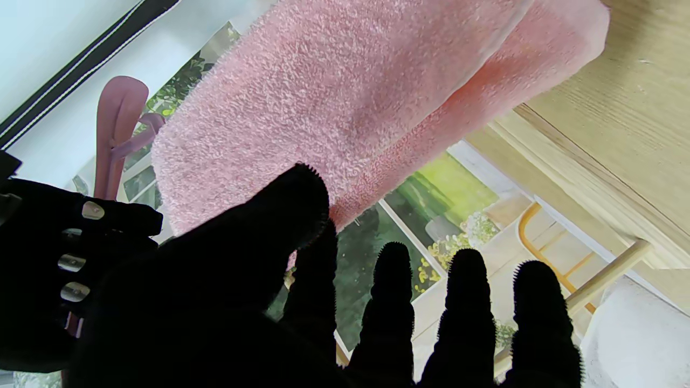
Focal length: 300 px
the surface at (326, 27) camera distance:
5.3 inches
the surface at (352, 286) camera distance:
22.9 inches
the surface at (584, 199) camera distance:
13.7 inches
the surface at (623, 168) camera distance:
11.0 inches
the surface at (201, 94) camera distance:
5.8 inches
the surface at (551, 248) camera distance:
20.1 inches
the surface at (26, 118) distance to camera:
35.5 inches
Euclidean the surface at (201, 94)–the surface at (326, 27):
2.8 inches
